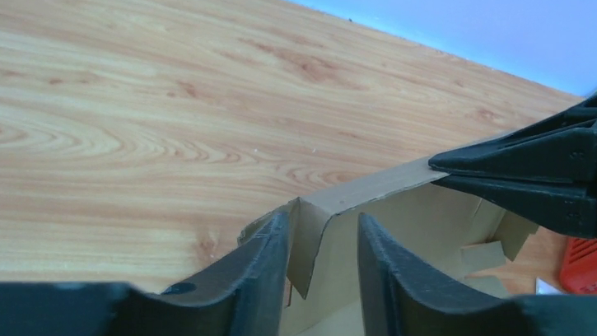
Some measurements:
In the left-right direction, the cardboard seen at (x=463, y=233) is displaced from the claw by 0.103 m right.
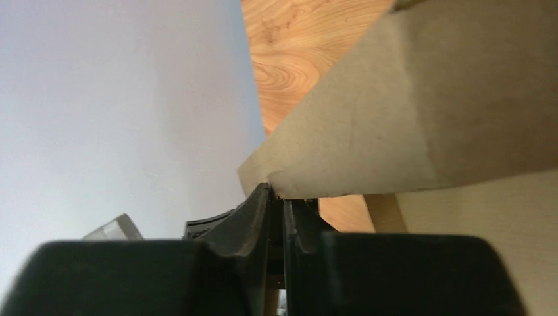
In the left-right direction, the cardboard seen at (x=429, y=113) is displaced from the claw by 0.033 m right.
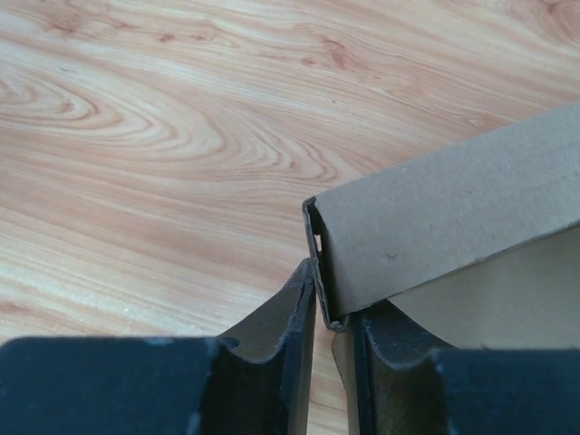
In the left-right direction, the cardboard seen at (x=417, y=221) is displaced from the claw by 0.023 m right.
